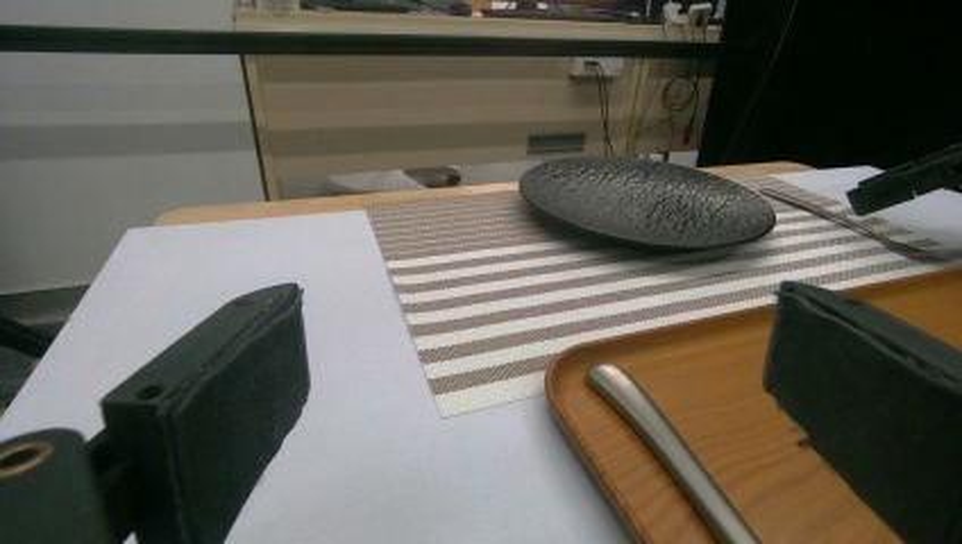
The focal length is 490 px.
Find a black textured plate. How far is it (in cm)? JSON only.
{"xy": [659, 205], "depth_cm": 43.5}
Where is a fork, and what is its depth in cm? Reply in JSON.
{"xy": [906, 250], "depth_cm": 39.2}
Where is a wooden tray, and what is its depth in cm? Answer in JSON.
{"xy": [693, 361], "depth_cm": 25.0}
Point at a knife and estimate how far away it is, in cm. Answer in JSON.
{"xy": [609, 379], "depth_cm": 22.5}
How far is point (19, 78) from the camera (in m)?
1.036
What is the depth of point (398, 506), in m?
0.175
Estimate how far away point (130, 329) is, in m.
0.258
